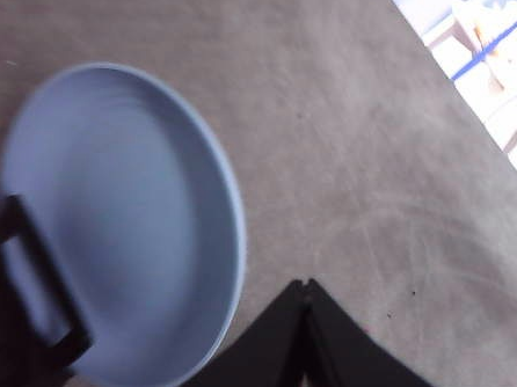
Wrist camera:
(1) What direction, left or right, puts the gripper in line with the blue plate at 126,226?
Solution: left
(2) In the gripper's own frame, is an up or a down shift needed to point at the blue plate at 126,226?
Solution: down
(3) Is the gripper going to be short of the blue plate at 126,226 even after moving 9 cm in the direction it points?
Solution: yes
